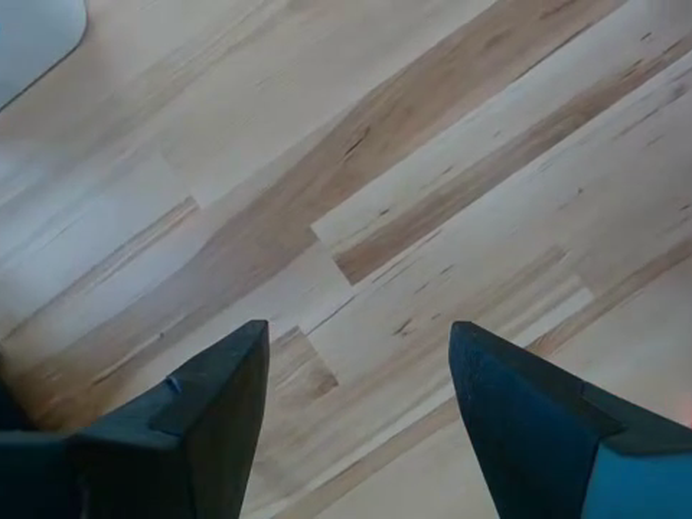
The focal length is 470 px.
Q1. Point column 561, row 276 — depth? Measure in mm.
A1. ~280 mm.

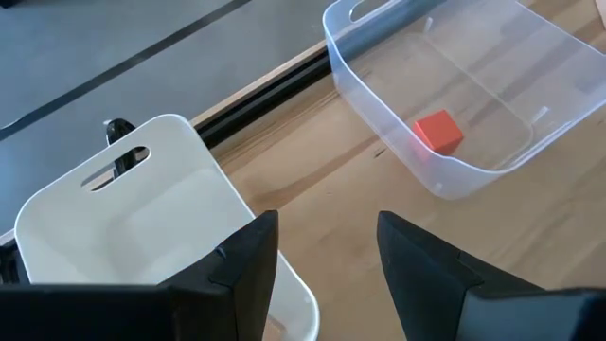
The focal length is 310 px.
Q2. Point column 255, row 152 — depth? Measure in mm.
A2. ~308 mm.

